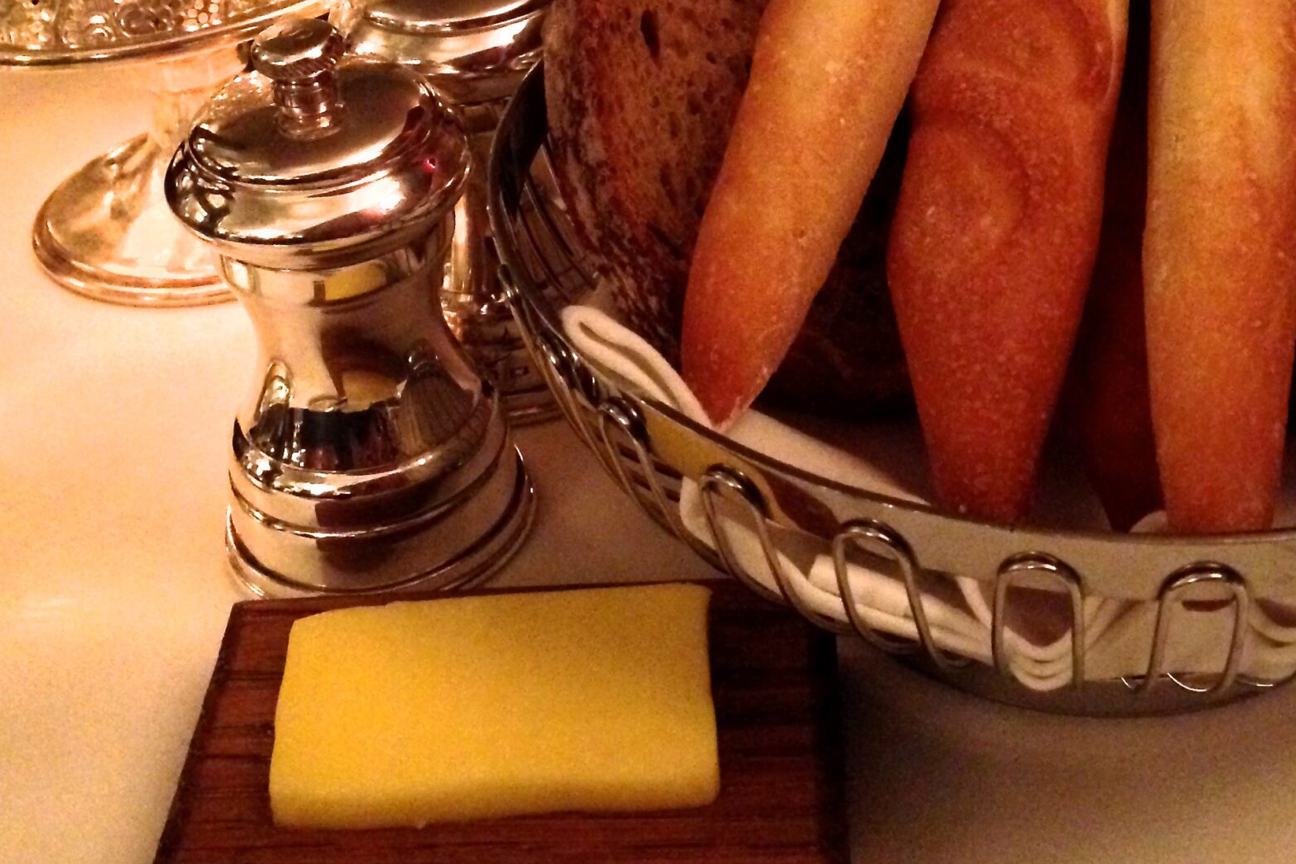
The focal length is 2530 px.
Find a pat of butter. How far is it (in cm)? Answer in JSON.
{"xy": [498, 707], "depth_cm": 40.5}
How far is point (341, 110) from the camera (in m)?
0.448
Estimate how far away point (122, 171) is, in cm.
59.3
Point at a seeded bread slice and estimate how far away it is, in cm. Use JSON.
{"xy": [692, 84], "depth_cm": 44.1}
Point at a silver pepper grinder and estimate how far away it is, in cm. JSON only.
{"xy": [349, 327], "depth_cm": 45.7}
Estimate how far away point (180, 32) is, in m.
0.515
